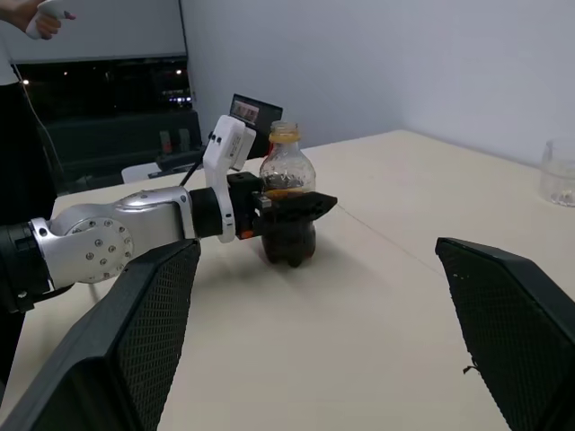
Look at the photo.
[request] Camera distance of the dark drink located at (285, 242)? No need to be exact.
[reply] Approximately 38 cm
[request] Based on this photo, what's the distance between the dark drink located at (285, 242) and the point at (270, 283)? No need to be exact.
[reply] Approximately 5 cm
[request] Depth check: which is nearer the camera, the point at (415, 259) or the point at (268, 197)?
[reply] The point at (268, 197)
